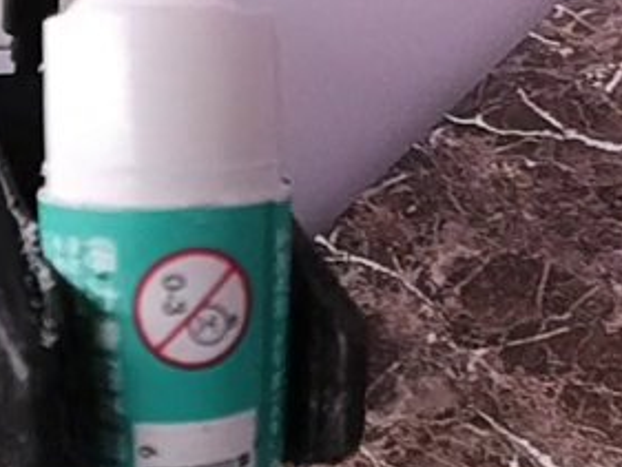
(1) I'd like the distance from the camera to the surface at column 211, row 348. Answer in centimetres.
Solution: 6.0
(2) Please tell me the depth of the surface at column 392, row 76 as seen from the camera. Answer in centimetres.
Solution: 69.0
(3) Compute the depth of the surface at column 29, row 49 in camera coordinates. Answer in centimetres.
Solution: 13.5
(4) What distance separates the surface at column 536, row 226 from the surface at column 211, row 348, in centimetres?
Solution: 49.5
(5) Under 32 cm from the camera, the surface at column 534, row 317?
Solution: No.
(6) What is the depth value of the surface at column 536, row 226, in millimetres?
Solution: 525
